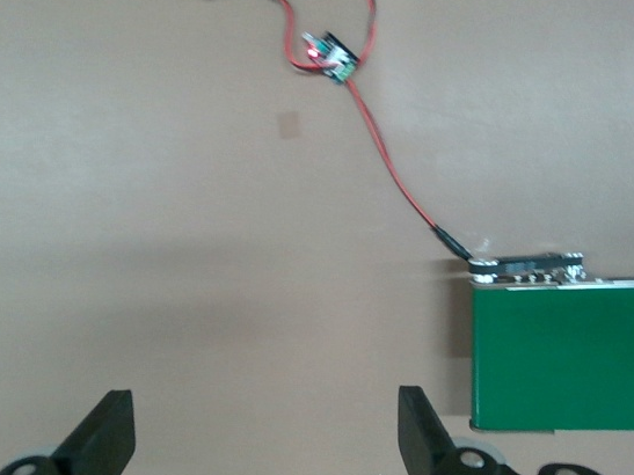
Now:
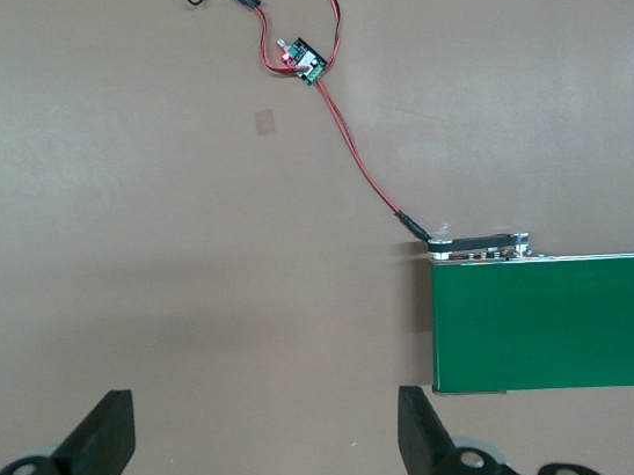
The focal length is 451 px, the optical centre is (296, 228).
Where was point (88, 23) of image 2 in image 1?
[98, 15]
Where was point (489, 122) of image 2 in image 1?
[540, 127]
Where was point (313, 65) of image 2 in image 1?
[343, 62]
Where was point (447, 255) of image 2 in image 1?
[492, 278]
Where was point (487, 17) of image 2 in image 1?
[541, 10]
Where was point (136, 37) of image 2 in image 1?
[149, 30]
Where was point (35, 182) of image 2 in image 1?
[40, 186]
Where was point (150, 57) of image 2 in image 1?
[164, 52]
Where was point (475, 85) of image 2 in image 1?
[525, 85]
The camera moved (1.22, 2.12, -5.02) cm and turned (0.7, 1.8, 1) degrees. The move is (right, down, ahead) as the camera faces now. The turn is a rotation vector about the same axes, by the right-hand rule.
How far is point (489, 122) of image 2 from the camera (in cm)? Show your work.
Match in image 1: (540, 127)
Lens distortion: small
Corrected for the turn = (540, 127) rotated by (-0.7, -1.8, -1) degrees = (520, 130)
Disparity in x = 520 - 489 = 31 px
Pixels from centre = 520 - 296 = 224 px
Depth = (focal length · move right - pixels from centre · move ahead) / disparity = (451 · 1.22 - 224 · (-5.02)) / 31 = (550.22 - (-1124.48)) / 31 = 1674.7 / 31 = 54.0 cm
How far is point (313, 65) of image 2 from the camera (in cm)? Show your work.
Match in image 1: (343, 62)
Lens distortion: small
Corrected for the turn = (343, 62) rotated by (-0.7, -1.8, -1) degrees = (326, 68)
Disparity in x = 326 - 313 = 13 px
Pixels from centre = 326 - 296 = 30 px
Depth = (focal length · move right - pixels from centre · move ahead) / disparity = (451 · 1.22 - 30 · (-5.02)) / 13 = (550.22 - (-150.6)) / 13 = 700.82 / 13 = 53.9 cm
